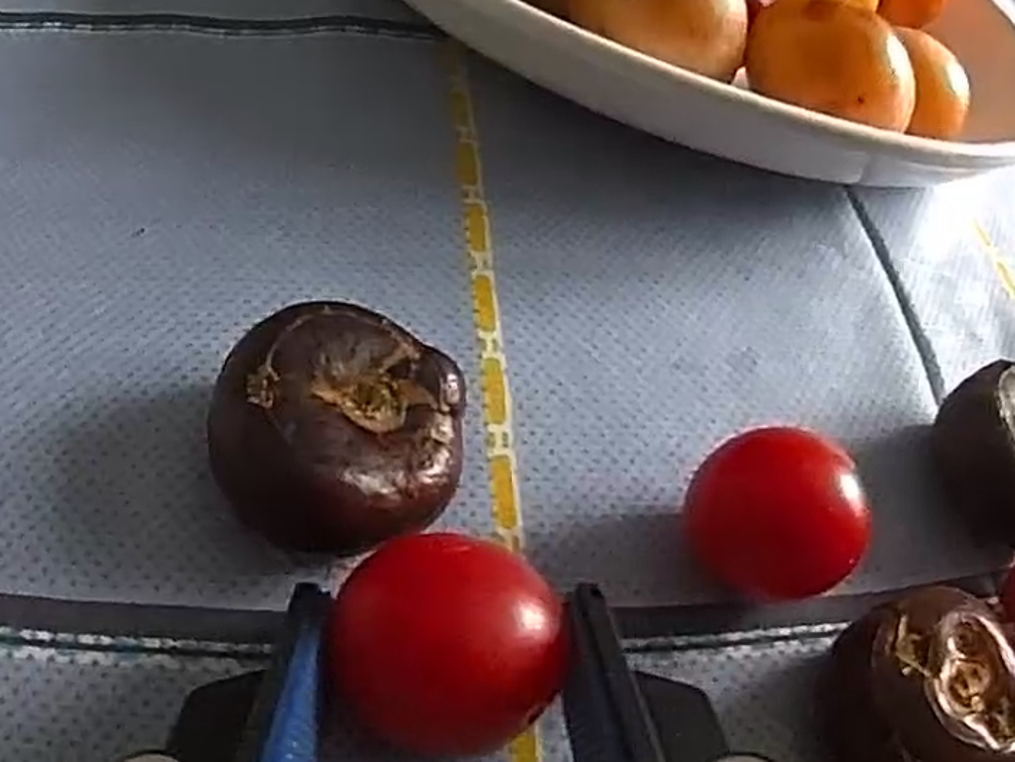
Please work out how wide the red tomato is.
I'd estimate 3.1 cm.
